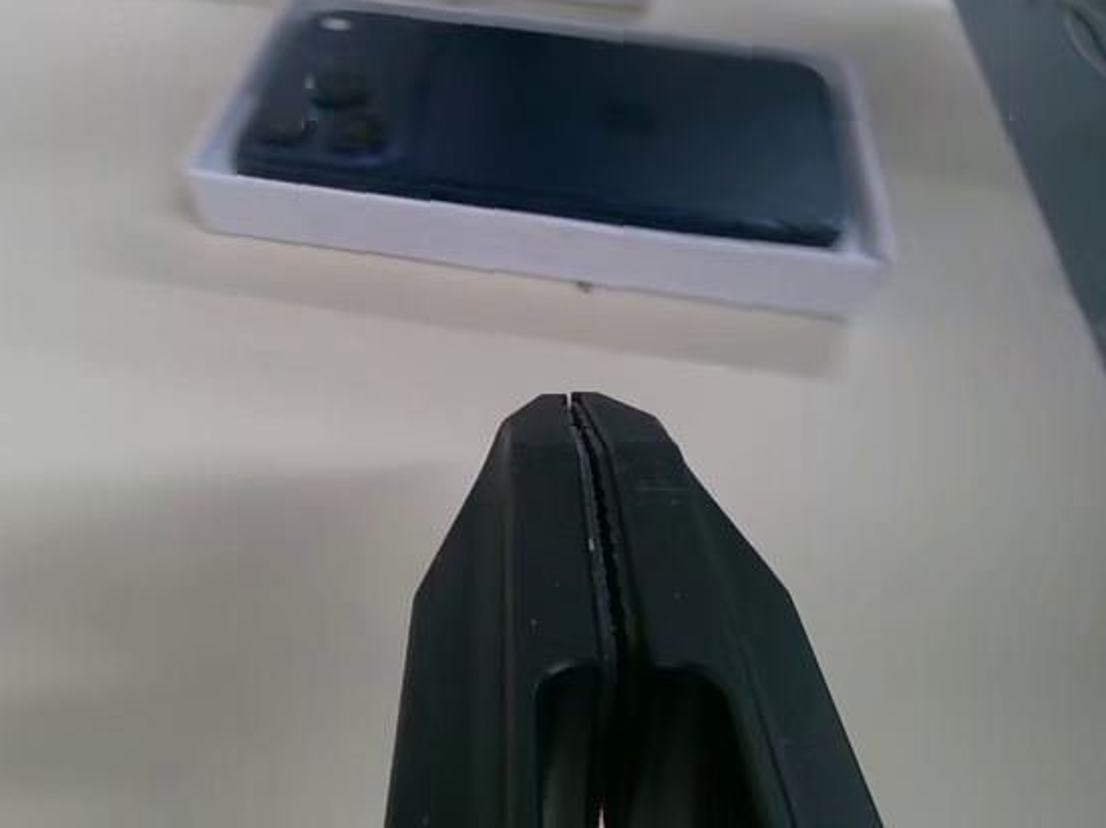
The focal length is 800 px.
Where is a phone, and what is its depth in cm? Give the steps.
Position in the image: (354, 123)
Endpoints: (260, 96), (842, 153)
Size in pixels = sqrt((842 - 260)^2 + (153 - 96)^2) = 585 px
Actual size ≈ 15.0 cm
Depth = focal length * actual size / size in pixels = 800 * 15.0 / 585 = 20.5 cm
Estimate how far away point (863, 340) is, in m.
0.189
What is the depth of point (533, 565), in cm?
6.4
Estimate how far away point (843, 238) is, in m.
0.187
